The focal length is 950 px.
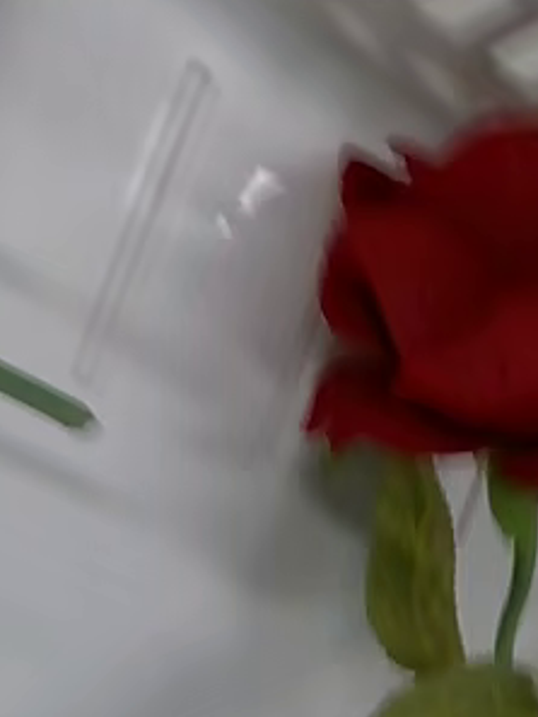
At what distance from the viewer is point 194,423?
0.225 m

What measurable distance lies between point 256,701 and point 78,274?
11.4cm

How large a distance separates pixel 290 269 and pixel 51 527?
84 mm

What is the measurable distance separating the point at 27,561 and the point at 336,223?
11.0 cm

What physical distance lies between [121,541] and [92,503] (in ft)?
0.039

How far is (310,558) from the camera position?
23.9 centimetres

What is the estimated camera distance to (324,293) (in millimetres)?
230

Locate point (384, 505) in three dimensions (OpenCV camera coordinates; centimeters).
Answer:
(3.0, 3.8, 24.2)

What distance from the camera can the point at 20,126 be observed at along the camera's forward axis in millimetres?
207

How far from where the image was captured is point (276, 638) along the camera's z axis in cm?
23.5

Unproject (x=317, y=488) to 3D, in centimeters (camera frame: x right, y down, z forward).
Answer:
(1.2, 3.3, 24.0)

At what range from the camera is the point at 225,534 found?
0.229 m

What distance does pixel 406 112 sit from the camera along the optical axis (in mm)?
248

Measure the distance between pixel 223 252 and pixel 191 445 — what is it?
4.6cm

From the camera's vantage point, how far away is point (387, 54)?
231 millimetres

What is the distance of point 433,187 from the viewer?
9.01 inches

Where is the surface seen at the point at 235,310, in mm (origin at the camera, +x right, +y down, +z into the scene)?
(-8, -11, 229)

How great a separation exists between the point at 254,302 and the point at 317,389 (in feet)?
0.086
